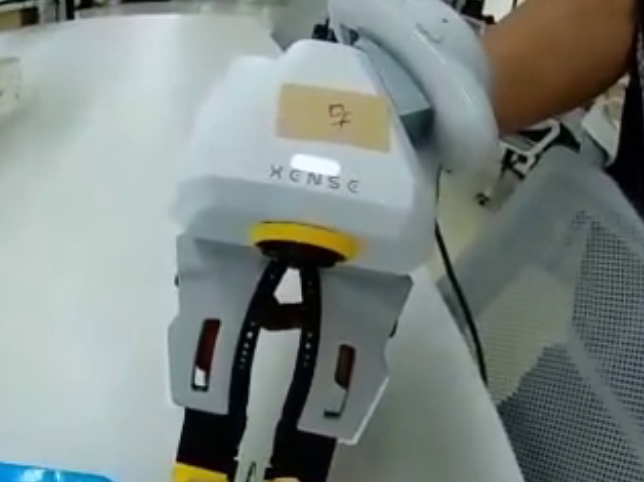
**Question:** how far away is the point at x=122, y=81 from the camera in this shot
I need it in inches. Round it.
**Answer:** 26in

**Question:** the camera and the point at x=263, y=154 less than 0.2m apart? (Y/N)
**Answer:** Y

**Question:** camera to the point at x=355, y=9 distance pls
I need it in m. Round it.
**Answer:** 0.10m

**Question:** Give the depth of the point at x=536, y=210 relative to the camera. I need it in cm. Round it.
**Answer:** 31cm

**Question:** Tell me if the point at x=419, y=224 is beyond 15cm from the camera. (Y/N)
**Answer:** N

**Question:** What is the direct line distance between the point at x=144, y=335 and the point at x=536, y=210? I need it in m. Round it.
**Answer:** 0.30m

